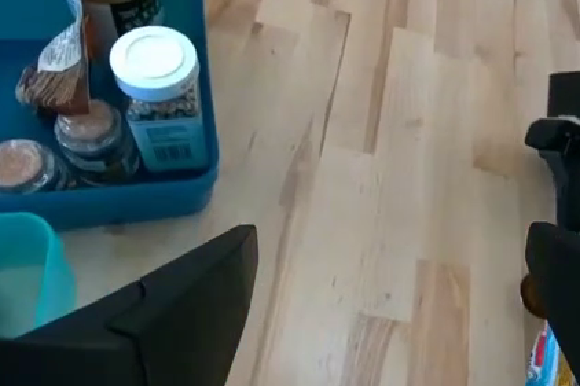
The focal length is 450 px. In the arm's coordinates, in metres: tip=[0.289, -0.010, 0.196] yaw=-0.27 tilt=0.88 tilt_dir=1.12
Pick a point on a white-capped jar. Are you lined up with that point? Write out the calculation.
White-capped jar: pixel (154, 63)
Spot straight below the gripper: (300, 346)
Gap right in the picture ≈ -0.099 m
Gap up in the picture ≈ 0.128 m
Picture right, in the arm's axes = (cos(yaw), sin(yaw)) = (cos(-0.27), sin(-0.27)) = (0.964, -0.267)
Picture up, in the arm's axes = (-sin(yaw), cos(yaw)) = (0.267, 0.964)
Move = gap right × picture right + gap up × picture up = -0.099 × (0.964, -0.267) + 0.128 × (0.267, 0.964) = (-0.061, 0.150) m
Goal = tip + move = (0.289, -0.010) + (-0.061, 0.150) = (0.228, 0.140) m
Distance to move = √((-0.061)² + 0.150²) = 0.162 m
Lined up (within 0.02 m)? 0.162 ≥ 0.02, so no
